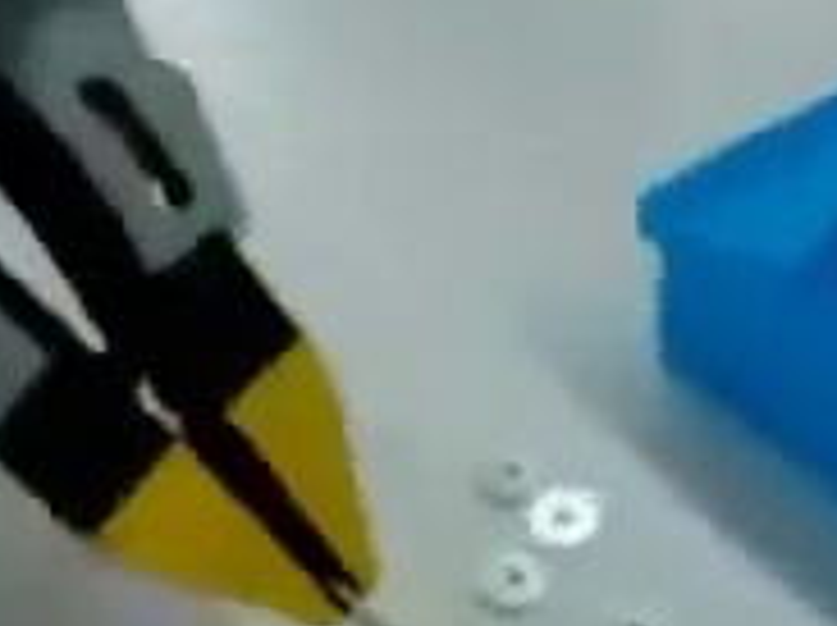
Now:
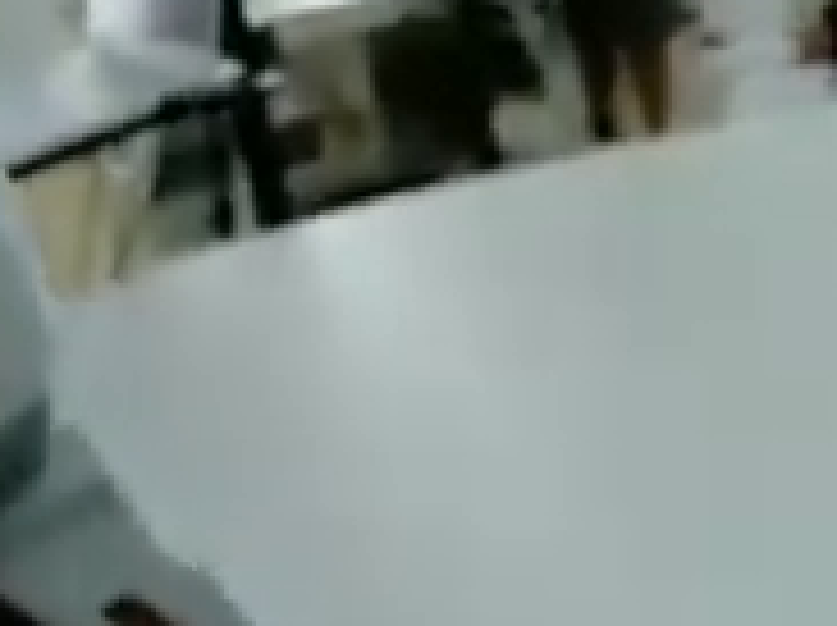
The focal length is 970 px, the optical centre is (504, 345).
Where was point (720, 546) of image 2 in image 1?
[543, 142]
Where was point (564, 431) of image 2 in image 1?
[383, 69]
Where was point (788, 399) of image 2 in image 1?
[604, 31]
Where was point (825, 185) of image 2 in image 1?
out of view
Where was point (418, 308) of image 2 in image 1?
out of view
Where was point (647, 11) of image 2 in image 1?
out of view
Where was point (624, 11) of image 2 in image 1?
out of view
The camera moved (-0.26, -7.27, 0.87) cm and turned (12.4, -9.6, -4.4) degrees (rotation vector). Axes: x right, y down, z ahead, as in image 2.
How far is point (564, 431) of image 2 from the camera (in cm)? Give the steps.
In image 1: (383, 69)
Lens distortion: too large to triangulate
Depth ≈ 44.8 cm
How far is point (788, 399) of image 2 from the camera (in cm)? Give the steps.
In image 1: (604, 31)
Lens distortion: too large to triangulate
Depth ≈ 45.2 cm
